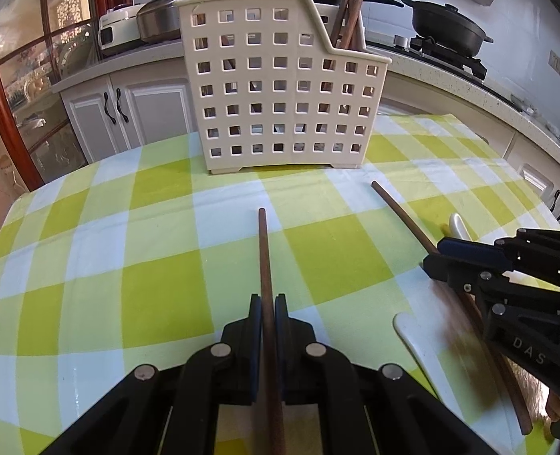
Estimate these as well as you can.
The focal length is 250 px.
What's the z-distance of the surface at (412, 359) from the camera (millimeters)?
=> 107
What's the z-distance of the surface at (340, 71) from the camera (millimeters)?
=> 146
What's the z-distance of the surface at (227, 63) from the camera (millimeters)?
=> 135
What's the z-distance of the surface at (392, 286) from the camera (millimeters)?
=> 138
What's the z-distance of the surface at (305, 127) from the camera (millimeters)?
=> 181
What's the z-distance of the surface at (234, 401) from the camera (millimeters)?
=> 62
